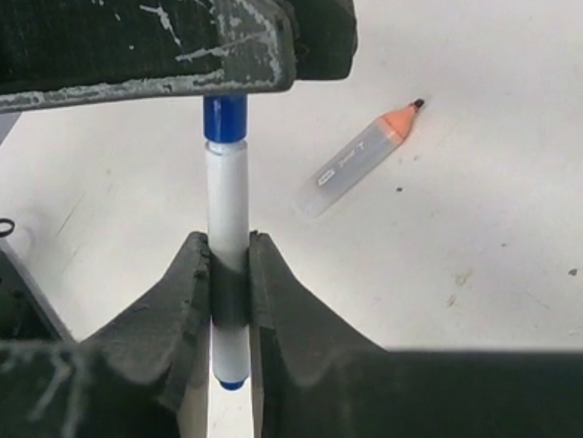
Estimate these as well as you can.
Looking through the wrist camera, on which side of the gripper would you not find the orange cap at (395, 122): left or right? -> Left
Copying the photo's arrangement of the orange cap at (395, 122) and the blue cap at (224, 113) onto a shelf, which side would the blue cap at (224, 113) occupy, right or left? -> Left
Suppose someone insists the orange cap at (395, 122) is not farther from the camera than the blue cap at (224, 113). Are they wrong or right? -> Wrong
